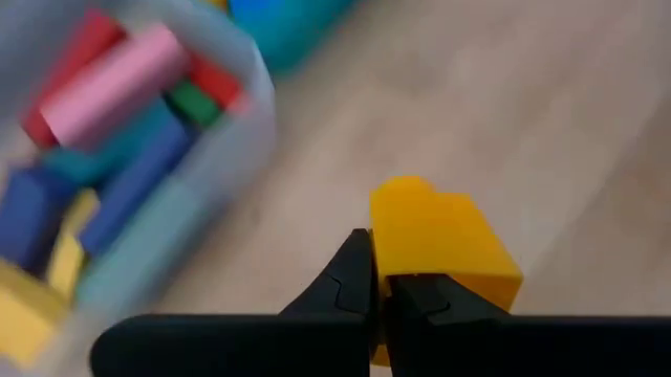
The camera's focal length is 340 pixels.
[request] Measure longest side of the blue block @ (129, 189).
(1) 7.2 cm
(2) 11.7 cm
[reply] 1
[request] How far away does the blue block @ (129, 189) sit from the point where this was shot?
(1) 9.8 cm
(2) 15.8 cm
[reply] 2
